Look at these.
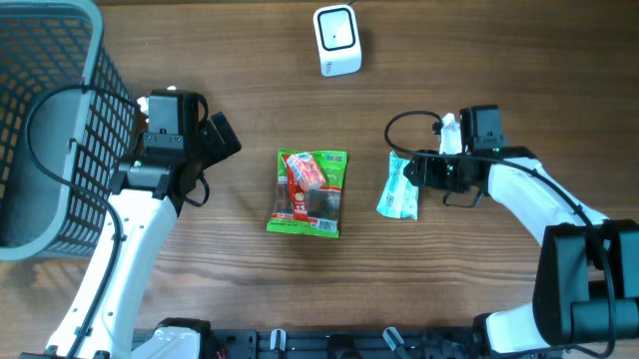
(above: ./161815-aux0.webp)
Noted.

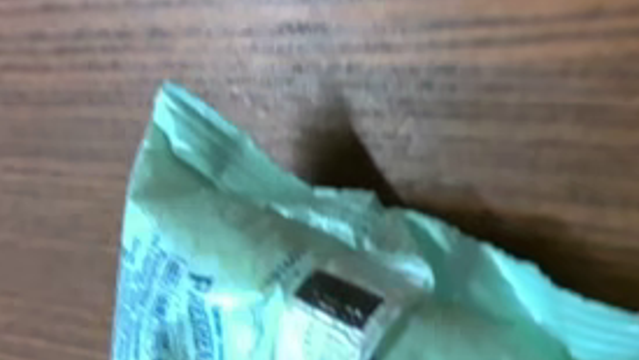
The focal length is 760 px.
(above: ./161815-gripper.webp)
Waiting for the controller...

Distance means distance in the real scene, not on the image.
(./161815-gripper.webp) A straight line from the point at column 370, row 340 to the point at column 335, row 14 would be 58 mm long.
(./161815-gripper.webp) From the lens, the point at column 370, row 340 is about 86 mm away.
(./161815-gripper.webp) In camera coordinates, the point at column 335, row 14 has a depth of 123 mm.
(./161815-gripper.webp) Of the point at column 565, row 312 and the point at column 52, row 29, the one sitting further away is the point at column 52, row 29.
